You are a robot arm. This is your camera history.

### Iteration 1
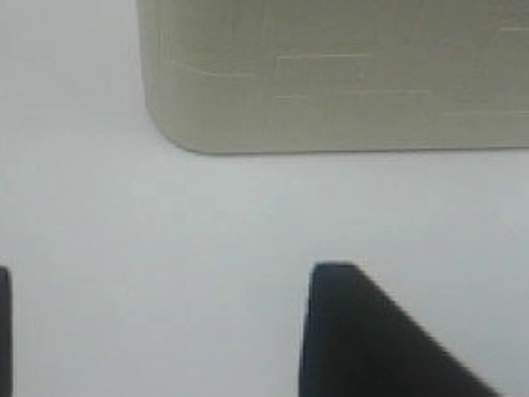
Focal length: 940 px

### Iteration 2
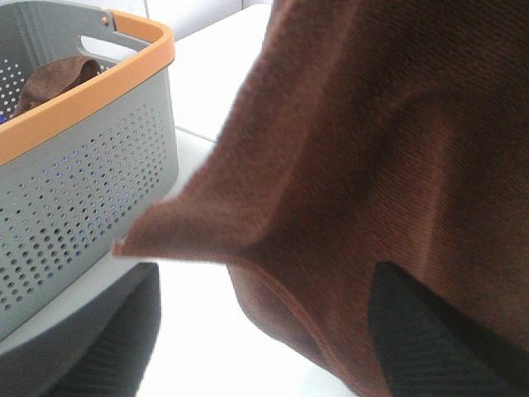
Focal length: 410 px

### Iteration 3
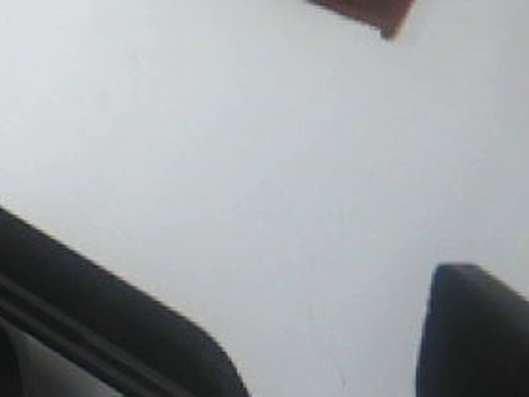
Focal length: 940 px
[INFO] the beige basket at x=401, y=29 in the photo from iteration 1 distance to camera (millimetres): 321
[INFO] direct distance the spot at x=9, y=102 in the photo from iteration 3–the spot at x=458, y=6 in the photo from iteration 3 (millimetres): 195
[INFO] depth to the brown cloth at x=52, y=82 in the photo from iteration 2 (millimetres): 523
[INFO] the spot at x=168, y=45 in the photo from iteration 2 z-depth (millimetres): 411
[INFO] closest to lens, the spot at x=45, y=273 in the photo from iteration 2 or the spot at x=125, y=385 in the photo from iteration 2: spot at x=125, y=385 in the photo from iteration 2
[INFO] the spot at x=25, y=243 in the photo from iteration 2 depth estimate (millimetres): 339
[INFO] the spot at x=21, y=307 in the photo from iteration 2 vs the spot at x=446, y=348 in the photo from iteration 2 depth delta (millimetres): 286
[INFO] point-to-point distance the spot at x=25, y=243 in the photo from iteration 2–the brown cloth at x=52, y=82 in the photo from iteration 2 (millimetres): 265
